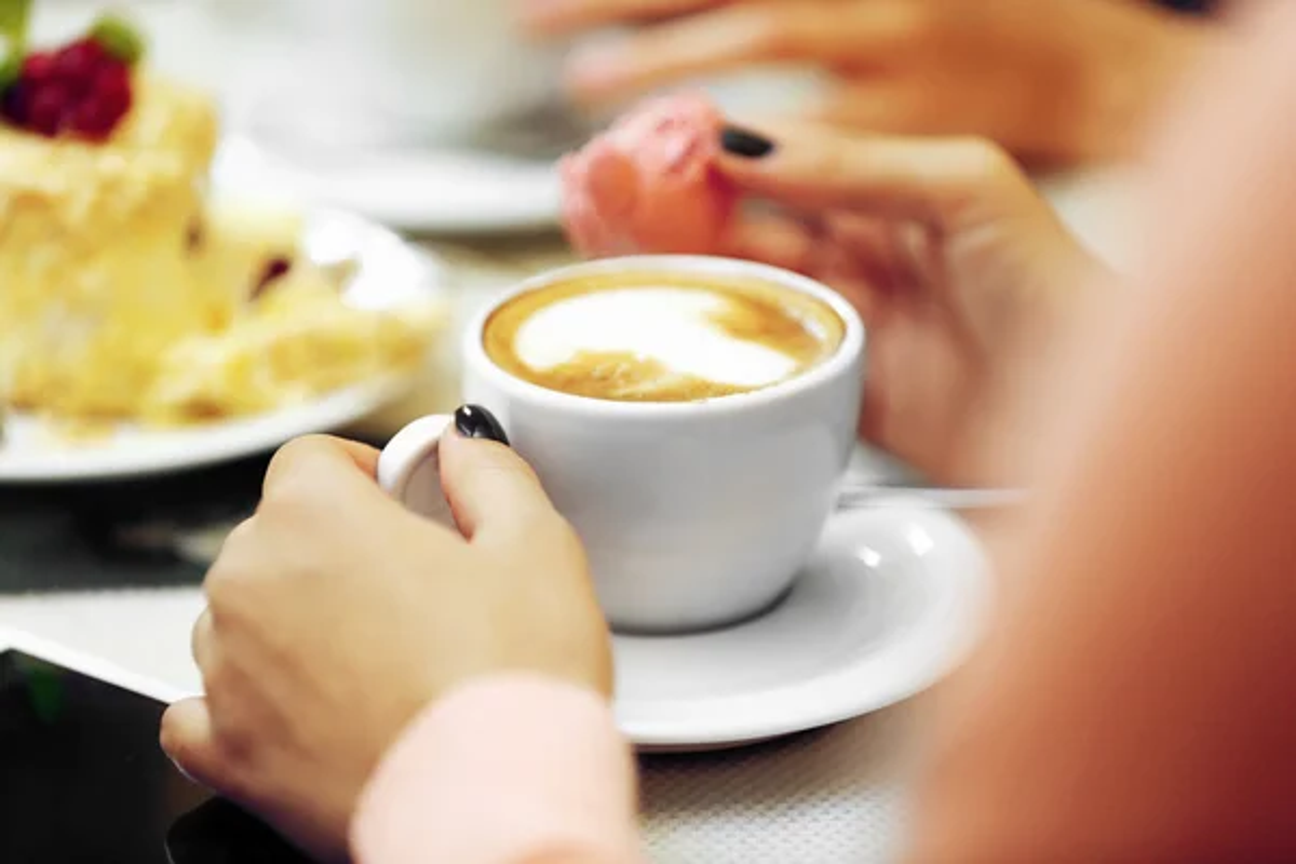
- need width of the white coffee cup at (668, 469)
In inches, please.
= 3.4
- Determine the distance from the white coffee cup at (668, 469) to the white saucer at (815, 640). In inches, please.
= 2.3
